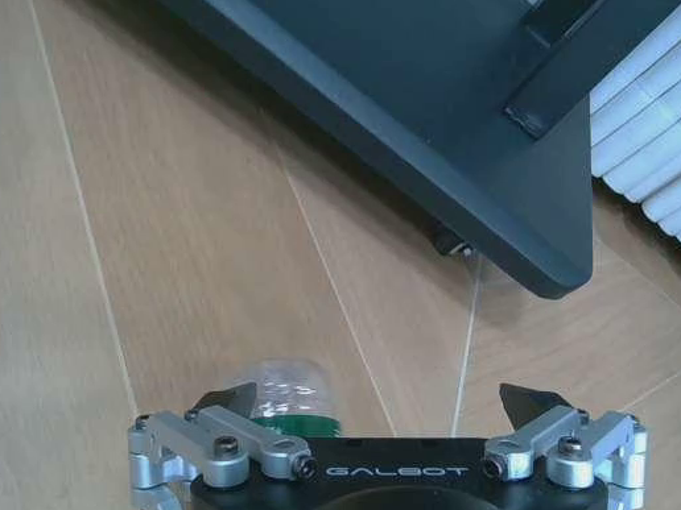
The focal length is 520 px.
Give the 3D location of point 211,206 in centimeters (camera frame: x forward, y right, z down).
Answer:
(32.3, -7.9, -3.0)

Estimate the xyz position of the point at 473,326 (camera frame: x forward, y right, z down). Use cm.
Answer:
(39.7, 10.3, 5.6)

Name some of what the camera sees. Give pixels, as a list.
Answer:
- green band (301,425)

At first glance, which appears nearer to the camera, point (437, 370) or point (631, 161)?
point (437, 370)

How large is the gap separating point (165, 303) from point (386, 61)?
0.217m

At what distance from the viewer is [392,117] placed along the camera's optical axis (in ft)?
1.065

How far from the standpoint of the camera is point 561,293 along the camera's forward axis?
0.349 meters

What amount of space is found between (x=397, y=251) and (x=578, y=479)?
0.934 feet

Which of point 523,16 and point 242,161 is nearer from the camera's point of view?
point 242,161

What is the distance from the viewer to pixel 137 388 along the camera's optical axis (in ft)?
0.805

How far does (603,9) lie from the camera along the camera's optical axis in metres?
0.360

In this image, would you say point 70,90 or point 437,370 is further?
point 437,370

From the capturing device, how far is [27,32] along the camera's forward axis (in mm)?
316

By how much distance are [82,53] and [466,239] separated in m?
0.271

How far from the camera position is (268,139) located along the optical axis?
0.381m

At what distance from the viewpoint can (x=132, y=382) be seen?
0.245 meters

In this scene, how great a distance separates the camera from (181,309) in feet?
0.909

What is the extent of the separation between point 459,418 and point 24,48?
0.355 m
